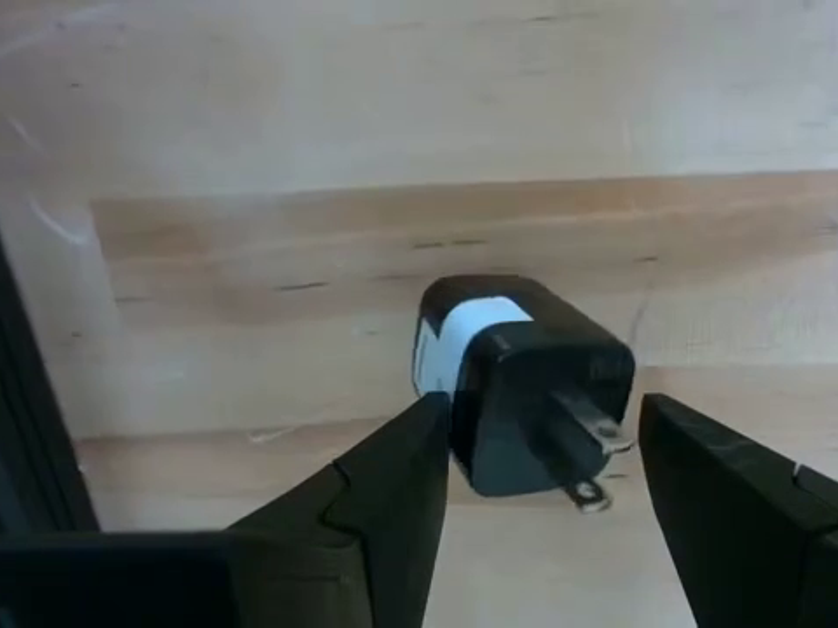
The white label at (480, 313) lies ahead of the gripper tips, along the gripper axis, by 12mm.
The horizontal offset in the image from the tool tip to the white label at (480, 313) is 13mm left.
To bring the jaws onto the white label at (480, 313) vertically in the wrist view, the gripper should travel 17mm up.
